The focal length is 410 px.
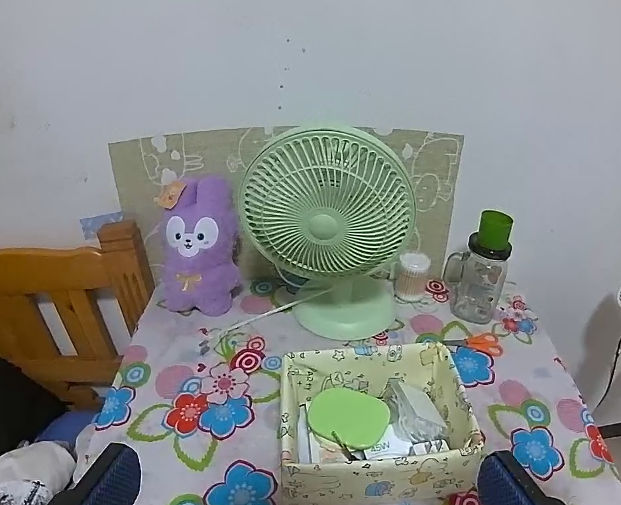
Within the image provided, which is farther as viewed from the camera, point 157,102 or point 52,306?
point 52,306

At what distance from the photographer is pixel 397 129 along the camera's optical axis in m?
0.654

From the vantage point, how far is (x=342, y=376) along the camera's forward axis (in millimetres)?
473

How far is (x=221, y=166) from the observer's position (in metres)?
0.677

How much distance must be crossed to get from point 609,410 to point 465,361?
1.067 metres

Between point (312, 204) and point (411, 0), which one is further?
point (411, 0)

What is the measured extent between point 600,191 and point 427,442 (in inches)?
26.13

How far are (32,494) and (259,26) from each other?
839mm

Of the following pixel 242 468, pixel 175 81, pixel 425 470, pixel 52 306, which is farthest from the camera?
pixel 52 306

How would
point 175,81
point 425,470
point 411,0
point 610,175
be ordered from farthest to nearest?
point 610,175 > point 175,81 > point 411,0 > point 425,470

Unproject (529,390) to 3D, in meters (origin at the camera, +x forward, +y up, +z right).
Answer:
(0.524, -0.193, 0.333)

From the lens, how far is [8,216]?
68.2cm

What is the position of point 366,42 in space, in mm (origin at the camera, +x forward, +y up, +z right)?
(580, 335, 86)

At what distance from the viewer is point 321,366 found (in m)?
0.467

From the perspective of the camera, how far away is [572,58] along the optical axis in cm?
56.9

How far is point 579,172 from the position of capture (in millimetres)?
678

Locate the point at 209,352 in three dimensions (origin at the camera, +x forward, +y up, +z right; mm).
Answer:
(607, -152, -159)

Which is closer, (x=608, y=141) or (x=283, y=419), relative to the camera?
(x=283, y=419)

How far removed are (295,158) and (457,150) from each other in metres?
0.348

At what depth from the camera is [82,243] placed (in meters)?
0.727

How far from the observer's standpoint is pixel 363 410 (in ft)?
1.453

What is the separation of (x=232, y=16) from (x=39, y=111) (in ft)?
1.237

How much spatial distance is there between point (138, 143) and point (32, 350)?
599 millimetres
